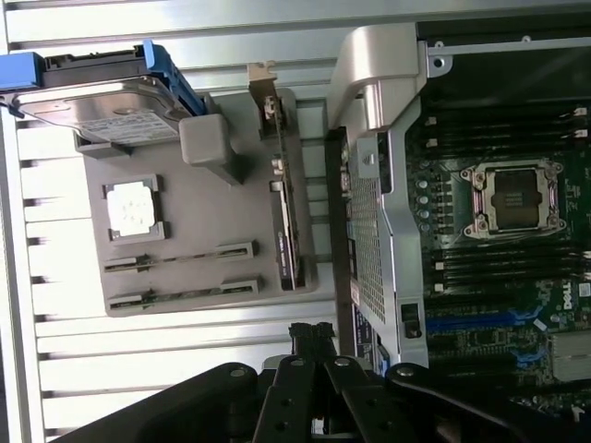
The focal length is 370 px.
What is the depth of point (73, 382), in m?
0.374
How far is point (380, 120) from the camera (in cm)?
20.8
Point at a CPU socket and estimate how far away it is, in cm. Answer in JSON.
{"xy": [513, 193], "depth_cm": 35.2}
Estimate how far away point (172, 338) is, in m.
0.373
